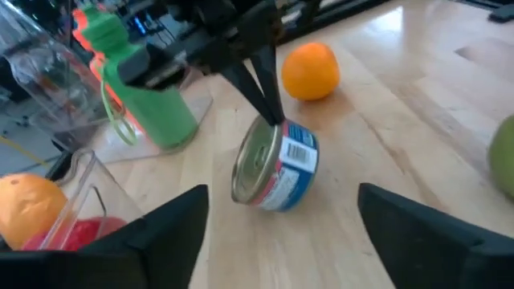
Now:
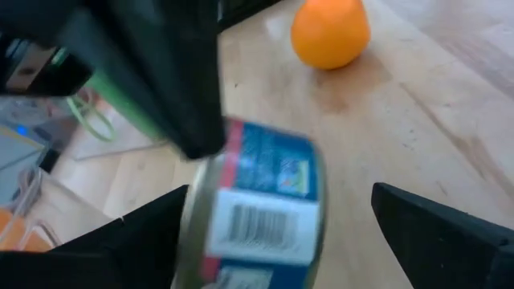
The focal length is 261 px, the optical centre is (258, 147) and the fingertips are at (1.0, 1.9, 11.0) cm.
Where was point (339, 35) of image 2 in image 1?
[316, 77]
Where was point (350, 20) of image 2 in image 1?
[325, 67]
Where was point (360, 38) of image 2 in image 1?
[332, 80]
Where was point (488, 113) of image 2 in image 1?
[413, 135]
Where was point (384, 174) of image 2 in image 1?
[341, 173]
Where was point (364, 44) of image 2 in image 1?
[335, 84]
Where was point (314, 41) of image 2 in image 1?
[298, 80]
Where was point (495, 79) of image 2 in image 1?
[420, 113]
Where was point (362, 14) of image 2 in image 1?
[334, 63]
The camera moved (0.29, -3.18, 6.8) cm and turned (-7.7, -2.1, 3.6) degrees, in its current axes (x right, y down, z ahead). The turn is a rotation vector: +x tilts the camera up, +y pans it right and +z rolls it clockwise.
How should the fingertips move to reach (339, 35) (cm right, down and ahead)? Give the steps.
In image 1: (316, 77)
Lens distortion: small
Without the rotation = (316, 77) rotated by (7.7, 2.1, -3.6) degrees = (323, 33)
Disparity in x = 323 - 339 = -16 px
Pixels from centre = 323 - 258 = 65 px
Depth = (focal length · move right - pixels from centre · move ahead) / disparity = (261 · 0.29 - 65 · 6.8) / (-16) = (75.69 - 442) / (-16) = -366.31 / (-16) = 22.9 cm
Right of the camera = (x - centre x) · depth / focal length = (339 - 258) · 22.9 / 261 = 7.1 cm
Down from the camera = (y - centre y) · depth / focal length = (35 - 147) · 22.9 / 261 = -9.8 cm
Offset = (right, down, depth) - fingertips = (7.1, -9.8, 22.9) - (1.0, 1.9, 11.0) = (6.1, -11.7, 11.9) cm
If I closed now, would that point be between the fingertips? no
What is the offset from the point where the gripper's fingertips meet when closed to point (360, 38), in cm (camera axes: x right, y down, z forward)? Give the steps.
In image 1: (332, 80)
Lens distortion: small
Without the rotation = (332, 80) rotated by (7.7, 2.1, -3.6) degrees = (340, 35)
Disparity in x = 340 - 360 = -20 px
Pixels from centre = 340 - 258 = 82 px
Depth = (focal length · move right - pixels from centre · move ahead) / disparity = (261 · 0.29 - 82 · 6.8) / (-20) = (75.69 - 557.6) / (-20) = -481.91 / (-20) = 24.1 cm
Right of the camera = (x - centre x) · depth / focal length = (360 - 258) · 24.1 / 261 = 9.4 cm
Down from the camera = (y - centre y) · depth / focal length = (38 - 147) · 24.1 / 261 = -10.1 cm
Offset = (right, down, depth) - fingertips = (9.4, -10.1, 24.1) - (1.0, 1.9, 11.0) = (8.4, -12.0, 13.1) cm
If I closed now, would that point be between the fingertips? no
